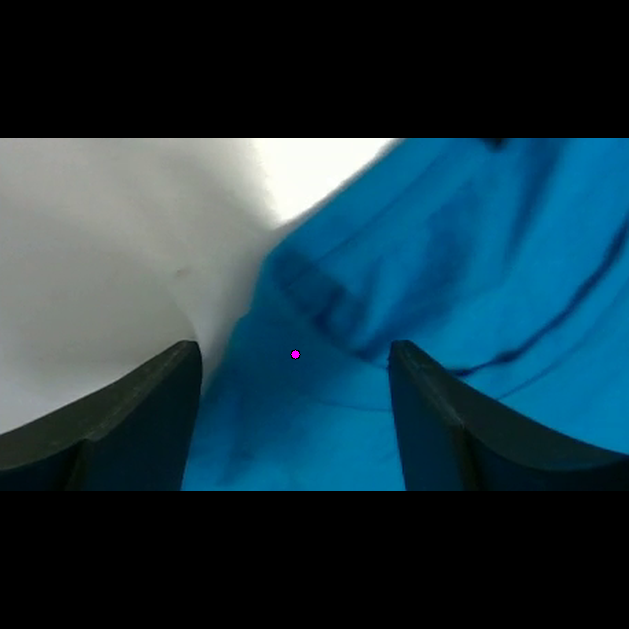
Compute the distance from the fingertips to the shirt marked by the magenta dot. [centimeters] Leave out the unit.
1.0
